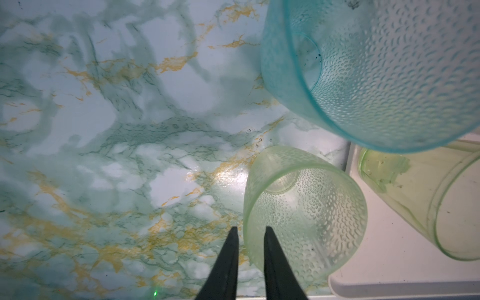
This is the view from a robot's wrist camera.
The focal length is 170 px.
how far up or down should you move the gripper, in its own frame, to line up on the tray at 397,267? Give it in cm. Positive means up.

-14.4

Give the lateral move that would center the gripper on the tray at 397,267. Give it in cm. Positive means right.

+18.7

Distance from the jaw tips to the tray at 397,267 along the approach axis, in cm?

5.9

